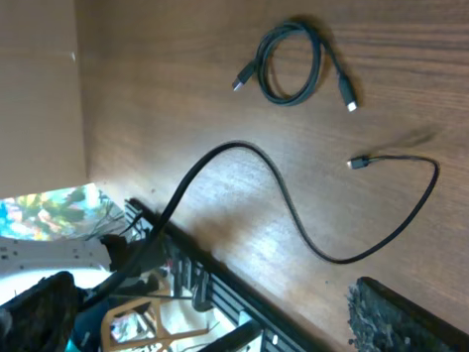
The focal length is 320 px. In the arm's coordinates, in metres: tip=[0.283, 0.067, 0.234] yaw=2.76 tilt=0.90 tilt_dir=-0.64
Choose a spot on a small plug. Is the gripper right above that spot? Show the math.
Small plug: at (247, 70)
Spot straight below the gripper: (465, 173)
Gap right in the image ~ -0.231 m
Gap up in the image ~ 0.087 m
Image right, in the arm's axes = (cos(yaw), sin(yaw)) = (cos(2.76), sin(2.76)) = (-0.928, 0.372)
Image up, in the arm's axes = (-sin(yaw), cos(yaw)) = (-0.372, -0.928)
Move = gap right * image right + gap up * image up = -0.231 * (-0.928, 0.372) + 0.087 * (-0.372, -0.928) = (0.182, -0.167) m
Goal = tip + move = (0.283, 0.067) + (0.182, -0.167) = (0.465, -0.100) m
Distance to move = sqrt(0.182**2 + (-0.167)**2) = 0.247 m
Lined up (within 0.02 m)? 0.247 >= 0.02, so no
